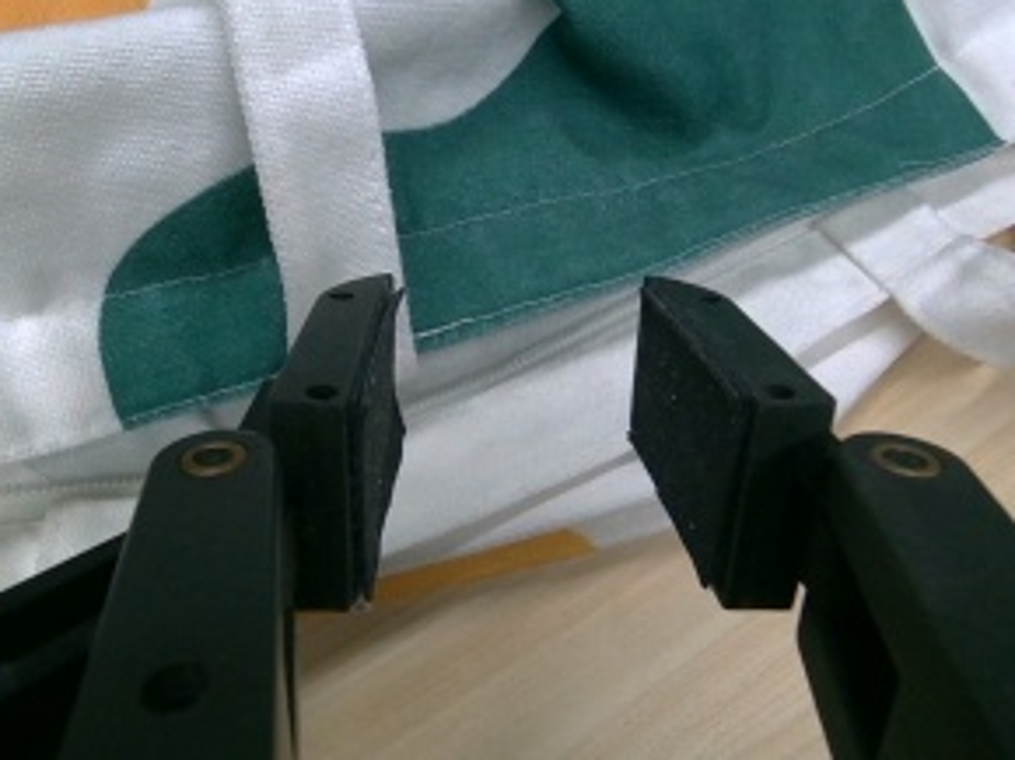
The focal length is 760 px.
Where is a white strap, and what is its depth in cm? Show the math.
Pixel: (292, 29)
Opposite edges: (250, 129), (377, 101)
Size in the image = √((377 - 250)² + (129 - 101)²) = 130 px
True size ≈ 2.2 cm
Distance from the camera = focal length × true size / size in the image = 760 × 2.2 / 130 = 12.9 cm
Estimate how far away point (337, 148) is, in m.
0.130
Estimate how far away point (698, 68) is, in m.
0.167
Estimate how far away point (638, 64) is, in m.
0.161
